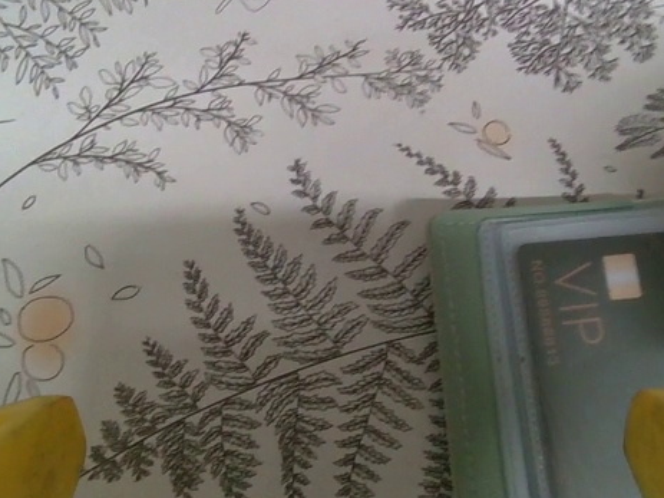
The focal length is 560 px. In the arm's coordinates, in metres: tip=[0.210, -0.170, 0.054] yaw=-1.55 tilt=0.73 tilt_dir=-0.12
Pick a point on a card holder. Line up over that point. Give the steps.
Card holder: at (463, 370)
Where the gripper would land: (336, 402)
Offset right in the image ≈ 0.030 m
Offset up in the image ≈ 0.007 m
Image right, in the arm's axes = (cos(yaw), sin(yaw)) = (cos(-1.55), sin(-1.55)) = (0.021, -1.000)
Image up, in the arm's axes = (-sin(yaw), cos(yaw)) = (1.000, 0.021)
Move = offset right × image right + offset up × image up = 0.030 × (0.021, -1.000) + 0.007 × (1.000, 0.021) = (0.008, -0.030) m
Goal = tip + move = (0.210, -0.170) + (0.008, -0.030) = (0.218, -0.200) m
Length of the move = √(0.008² + (-0.030)²) = 0.031 m
Lined up already (within 0.02 m)? 0.031 ≥ 0.02, so no
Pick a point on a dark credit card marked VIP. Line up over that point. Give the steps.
Dark credit card marked VIP: at (630, 327)
Where the gripper would land: (336, 402)
Offset right in the image ≈ 0.070 m
Offset up in the image ≈ 0.017 m
Image right, in the arm's axes = (cos(yaw), sin(yaw)) = (cos(-1.55), sin(-1.55)) = (0.021, -1.000)
Image up, in the arm's axes = (-sin(yaw), cos(yaw)) = (1.000, 0.021)
Move = offset right × image right + offset up × image up = 0.070 × (0.021, -1.000) + 0.017 × (1.000, 0.021) = (0.018, -0.070) m
Goal = tip + move = (0.210, -0.170) + (0.018, -0.070) = (0.228, -0.240) m
Length of the move = √(0.018² + (-0.070)²) = 0.072 m
Lined up already (within 0.02 m)? 0.072 ≥ 0.02, so no
